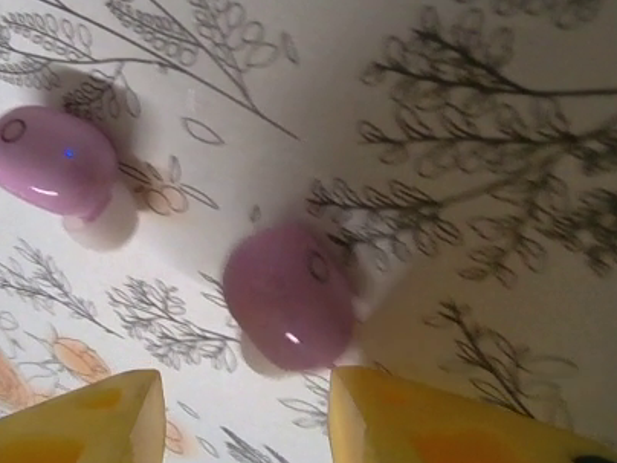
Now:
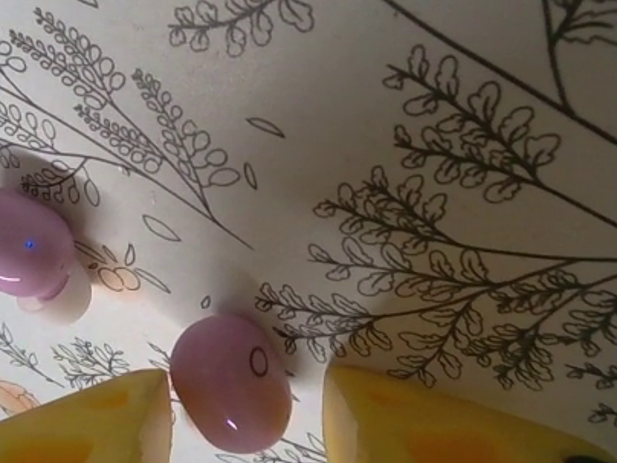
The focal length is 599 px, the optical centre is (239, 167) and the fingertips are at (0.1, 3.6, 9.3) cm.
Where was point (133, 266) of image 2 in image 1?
[178, 182]
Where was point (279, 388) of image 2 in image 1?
[342, 304]
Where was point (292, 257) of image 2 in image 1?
[342, 142]
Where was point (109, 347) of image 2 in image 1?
[162, 284]
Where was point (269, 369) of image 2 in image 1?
[330, 276]
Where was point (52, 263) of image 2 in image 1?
[93, 177]
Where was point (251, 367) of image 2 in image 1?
[311, 275]
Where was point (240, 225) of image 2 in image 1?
[283, 112]
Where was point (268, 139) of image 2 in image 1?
out of view
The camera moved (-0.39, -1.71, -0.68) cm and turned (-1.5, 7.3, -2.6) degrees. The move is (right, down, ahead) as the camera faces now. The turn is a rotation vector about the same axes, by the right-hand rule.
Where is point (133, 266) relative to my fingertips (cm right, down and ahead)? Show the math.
Match in image 1: (178, 182)
Lens distortion: small
Without the rotation = (178, 182) rotated by (1.5, -7.3, 2.6) degrees = (99, 162)
Shift in y = 162 - 266 = -104 px
Pixels from centre = 162 - 167 = -5 px
Depth = (focal length * move down - pixels from centre * move ahead) / shift = (599 * (-1.71) - (-5) * (-0.68)) / (-104) = (-1024.29 - 3.4) / (-104) = -1027.69 / (-104) = 9.9 cm
Right of the camera = (x - centre x) * depth / focal length = (133 - 239) * 9.9 / 599 = -1.8 cm
Down from the camera = (y - centre y) * depth / focal length = (266 - 167) * 9.9 / 599 = 1.6 cm
Offset = (right, down, depth) - fingertips = (-1.8, 1.6, 9.9) - (0.1, 3.6, 9.3) = (-1.9, -2.0, 0.6) cm
Between the fingers? maybe
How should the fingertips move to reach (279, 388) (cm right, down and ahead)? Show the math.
Match in image 1: (342, 304)
Lens distortion: small
Without the rotation = (342, 304) rotated by (1.5, -7.3, 2.6) degrees = (259, 289)
Shift in y = 289 - 388 = -99 px
Pixels from centre = 289 - 167 = 122 px
Depth = (focal length * move down - pixels from centre * move ahead) / shift = (599 * (-1.71) - 122 * (-0.68)) / (-99) = (-1024.29 - (-82.96)) / (-99) = -941.33 / (-99) = 9.5 cm
Right of the camera = (x - centre x) * depth / focal length = (279 - 239) * 9.5 / 599 = 0.6 cm
Down from the camera = (y - centre y) * depth / focal length = (388 - 167) * 9.5 / 599 = 3.5 cm
Offset = (right, down, depth) - fingertips = (0.6, 3.5, 9.5) - (0.1, 3.6, 9.3) = (0.5, -0.1, 0.2) cm
Between the fingers? yes
